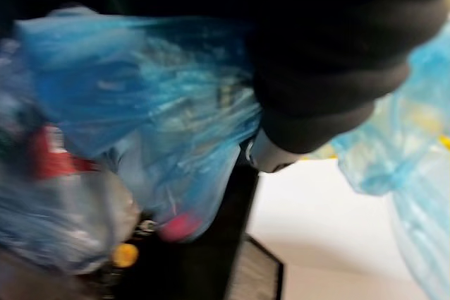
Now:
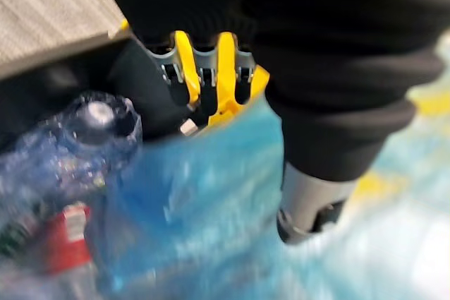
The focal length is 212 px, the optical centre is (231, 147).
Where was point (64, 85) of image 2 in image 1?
out of view
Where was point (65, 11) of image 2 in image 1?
out of view
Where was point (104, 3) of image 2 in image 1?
out of view
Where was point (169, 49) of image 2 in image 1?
on the gripper
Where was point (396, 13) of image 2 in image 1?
on the gripper
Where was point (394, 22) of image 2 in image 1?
on the gripper
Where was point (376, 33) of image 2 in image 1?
on the gripper
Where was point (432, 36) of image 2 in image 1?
on the gripper
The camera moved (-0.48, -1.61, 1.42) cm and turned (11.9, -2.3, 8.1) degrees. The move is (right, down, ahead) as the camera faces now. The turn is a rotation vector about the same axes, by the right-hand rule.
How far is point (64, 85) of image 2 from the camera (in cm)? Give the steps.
Match in image 1: out of view, so can't triangulate
Depth by eye ≈ 20.4 cm
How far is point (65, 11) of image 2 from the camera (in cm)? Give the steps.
Match in image 1: out of view, so can't triangulate
Depth by eye ≈ 60.4 cm
